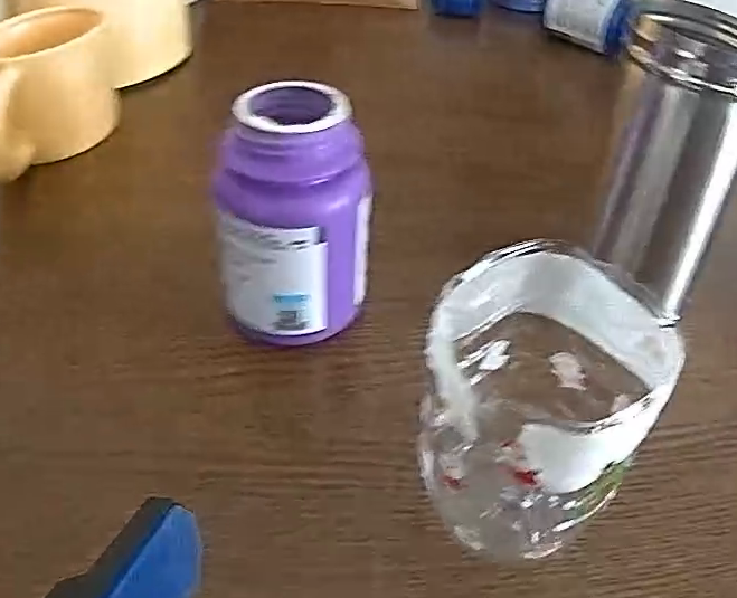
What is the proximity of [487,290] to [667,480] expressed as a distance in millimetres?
122

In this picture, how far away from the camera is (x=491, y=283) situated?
0.201 m

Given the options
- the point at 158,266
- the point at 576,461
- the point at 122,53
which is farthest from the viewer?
the point at 122,53

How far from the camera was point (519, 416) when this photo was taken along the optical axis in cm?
16.5

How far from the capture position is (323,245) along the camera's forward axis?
263mm

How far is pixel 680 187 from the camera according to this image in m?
0.249

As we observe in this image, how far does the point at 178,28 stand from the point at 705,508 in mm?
487

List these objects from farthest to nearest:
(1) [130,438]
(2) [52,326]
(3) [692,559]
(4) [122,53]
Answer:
(4) [122,53] → (2) [52,326] → (1) [130,438] → (3) [692,559]

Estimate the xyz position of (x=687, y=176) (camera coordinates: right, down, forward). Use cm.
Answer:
(12.3, -4.9, 24.5)

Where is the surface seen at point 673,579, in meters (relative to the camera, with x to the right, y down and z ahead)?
(0.108, 0.102, 0.216)

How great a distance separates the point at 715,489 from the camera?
245 mm

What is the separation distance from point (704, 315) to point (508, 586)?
0.187 m

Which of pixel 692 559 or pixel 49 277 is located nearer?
pixel 692 559

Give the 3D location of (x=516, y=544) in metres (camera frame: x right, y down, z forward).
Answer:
(0.045, 0.077, 0.202)

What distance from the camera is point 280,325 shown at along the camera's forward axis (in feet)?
0.942

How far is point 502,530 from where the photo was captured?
199 millimetres

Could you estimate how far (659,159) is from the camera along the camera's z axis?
0.244 m

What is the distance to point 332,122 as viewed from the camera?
246 mm

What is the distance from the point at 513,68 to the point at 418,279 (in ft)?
0.957

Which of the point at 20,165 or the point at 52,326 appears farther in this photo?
the point at 20,165

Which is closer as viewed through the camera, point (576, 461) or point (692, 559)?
point (576, 461)

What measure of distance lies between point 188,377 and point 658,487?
0.647ft
